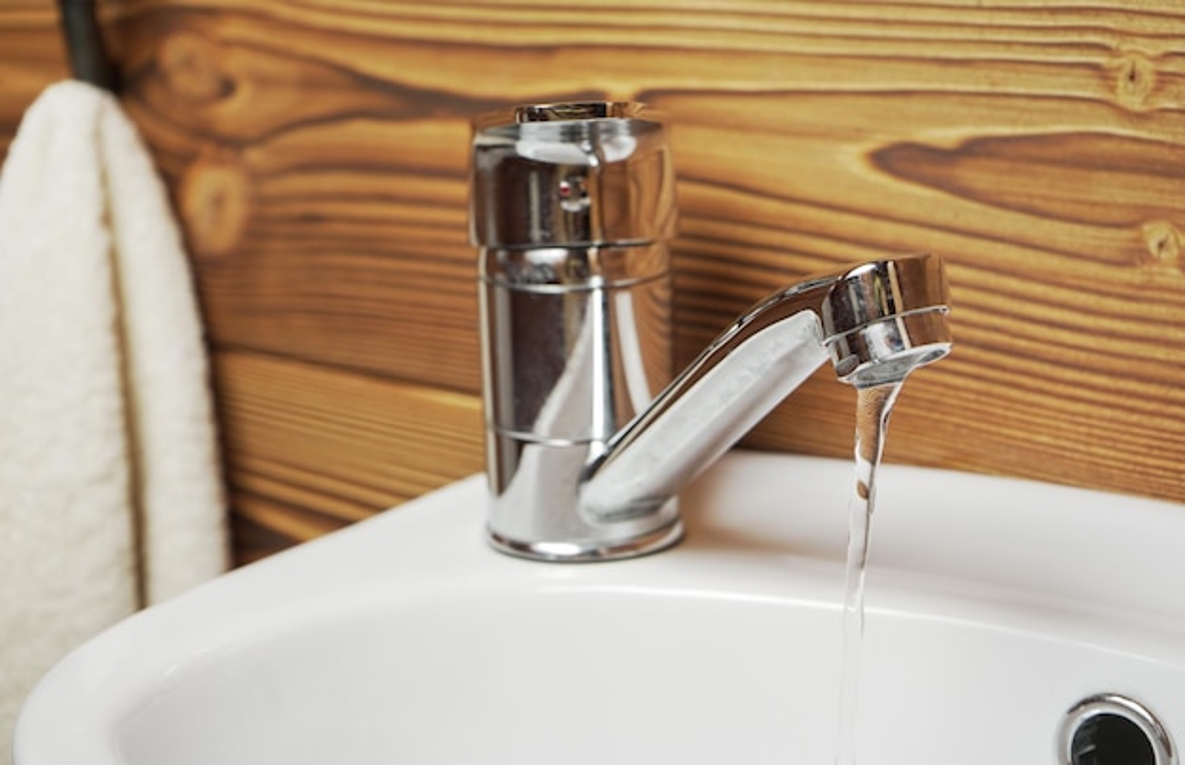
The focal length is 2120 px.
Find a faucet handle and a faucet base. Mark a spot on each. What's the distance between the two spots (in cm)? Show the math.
Faucet handle: at (570, 177), depth: about 50.1 cm
Faucet base: at (589, 548), depth: about 52.7 cm
Gap in the image plane: about 9.0 cm
Depth gap = 52.7 - 50.1 = 2.6 cm
Straight-line distance = sqrt(gap in the image plane^2 + depth gap^2) = sqrt(9.0^2 + 2.6^2) = 9.4 cm
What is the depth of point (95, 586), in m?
0.660
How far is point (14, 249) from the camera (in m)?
0.661
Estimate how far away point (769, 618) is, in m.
0.501
